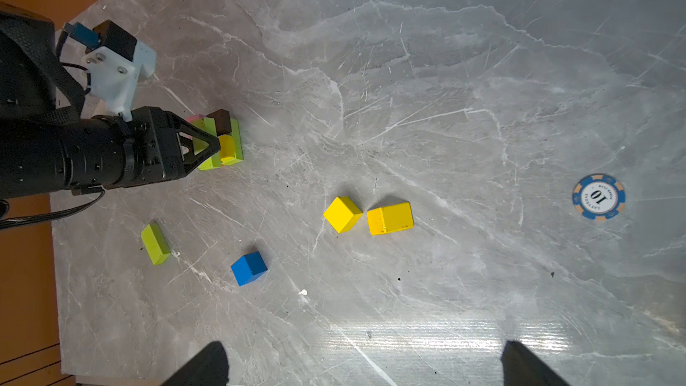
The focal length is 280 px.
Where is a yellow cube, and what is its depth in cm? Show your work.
Location: (343, 213)
Endpoints: (332, 203), (353, 225)
Size in the image = sqrt((353 - 332)^2 + (225 - 203)^2) = 30 px
Actual size ≈ 3.5 cm
Depth = focal length * actual size / size in the image = 280 * 3.5 / 30 = 32.7 cm
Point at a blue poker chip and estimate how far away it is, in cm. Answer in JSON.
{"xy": [598, 196], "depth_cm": 26.3}
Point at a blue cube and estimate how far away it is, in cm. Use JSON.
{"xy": [249, 267], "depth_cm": 37.9}
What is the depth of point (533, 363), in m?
0.079
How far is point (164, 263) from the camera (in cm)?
48.3
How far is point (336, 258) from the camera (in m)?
0.363
